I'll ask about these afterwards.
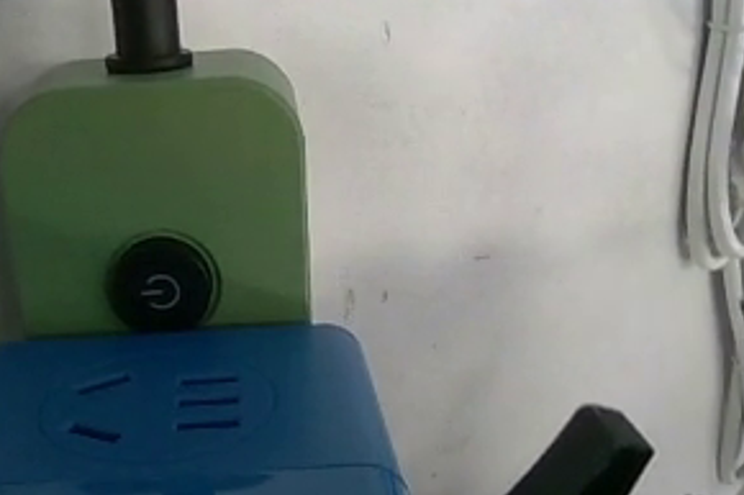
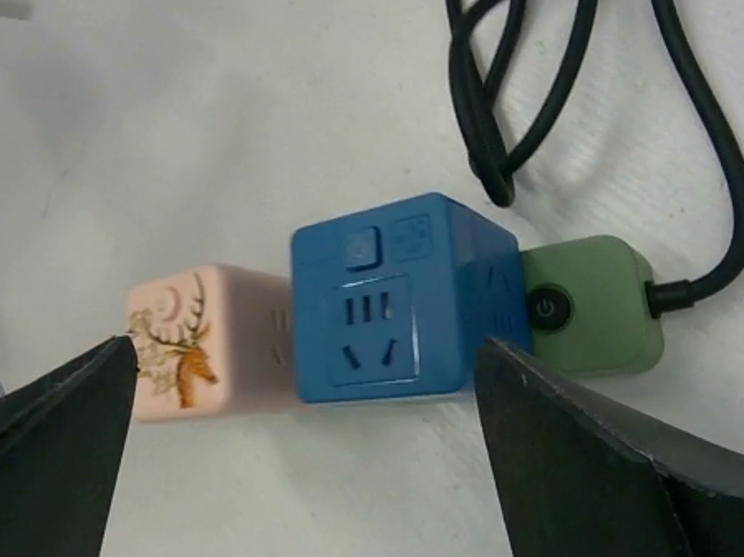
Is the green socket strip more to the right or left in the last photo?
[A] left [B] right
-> [B]
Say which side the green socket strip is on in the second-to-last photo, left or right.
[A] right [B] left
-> [B]
